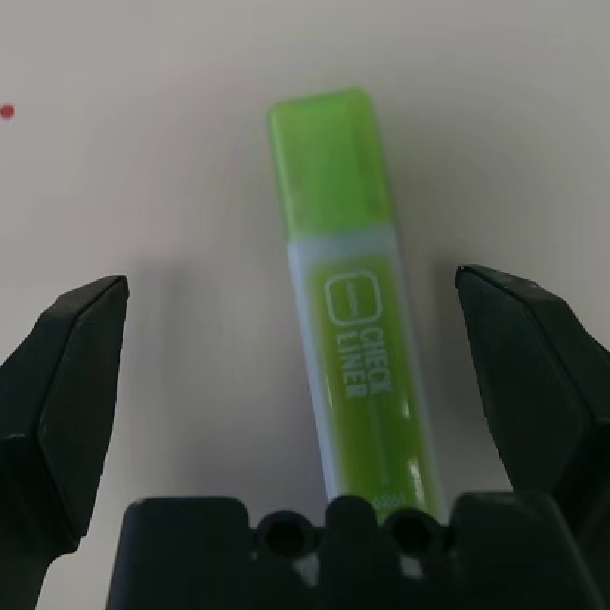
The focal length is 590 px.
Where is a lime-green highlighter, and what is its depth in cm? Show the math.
Position in the image: (362, 369)
Opposite edges: (301, 319), (407, 301)
Size in pixels = sqrt((407 - 301)**2 + (319 - 301)**2) = 108 px
Actual size ~ 2.3 cm
Distance from the camera = focal length * actual size / size in pixels = 590 * 2.3 / 108 = 12.6 cm
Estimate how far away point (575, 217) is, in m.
0.135
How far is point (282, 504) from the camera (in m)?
0.134
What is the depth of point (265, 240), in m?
0.145
